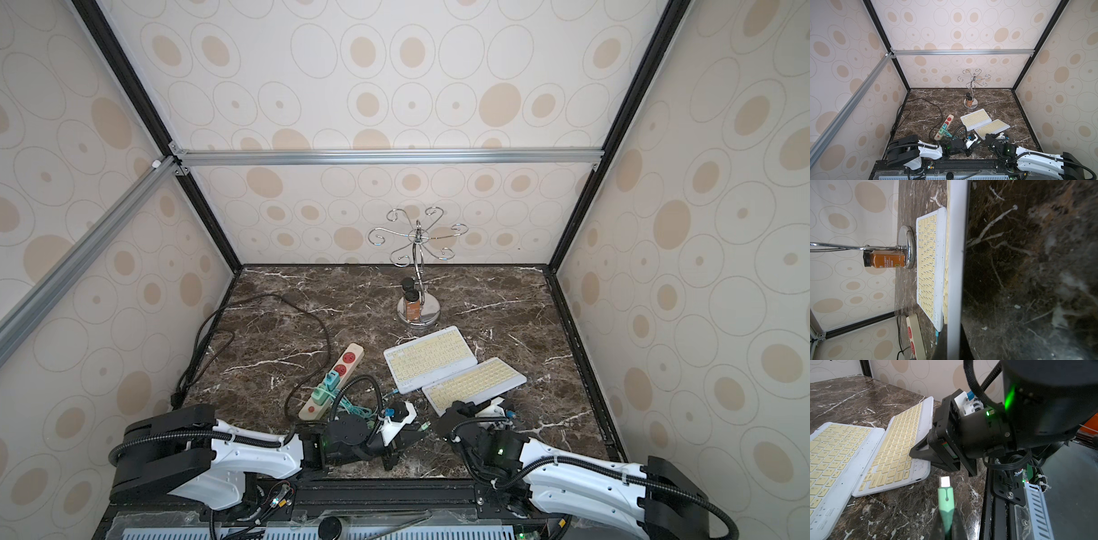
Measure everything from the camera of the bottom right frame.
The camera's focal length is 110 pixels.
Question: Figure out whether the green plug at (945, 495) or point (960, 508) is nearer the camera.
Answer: The green plug at (945, 495) is closer.

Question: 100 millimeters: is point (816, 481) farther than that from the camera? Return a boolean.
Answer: True

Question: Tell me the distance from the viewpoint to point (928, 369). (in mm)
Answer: I'd estimate 527 millimeters.

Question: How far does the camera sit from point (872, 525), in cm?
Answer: 16.4 centimeters from the camera.

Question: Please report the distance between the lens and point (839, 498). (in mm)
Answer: The depth is 173 millimeters.

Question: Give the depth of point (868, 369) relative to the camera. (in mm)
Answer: Roughly 596 millimeters.

